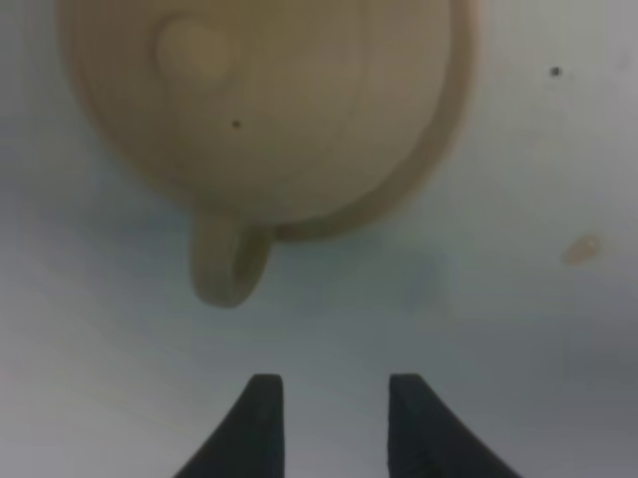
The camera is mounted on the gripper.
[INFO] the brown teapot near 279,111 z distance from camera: 17.4 cm.
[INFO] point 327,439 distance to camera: 22.7 cm.
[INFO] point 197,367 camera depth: 22.2 cm.
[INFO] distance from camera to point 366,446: 22.5 cm.
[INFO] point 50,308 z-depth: 22.1 cm.
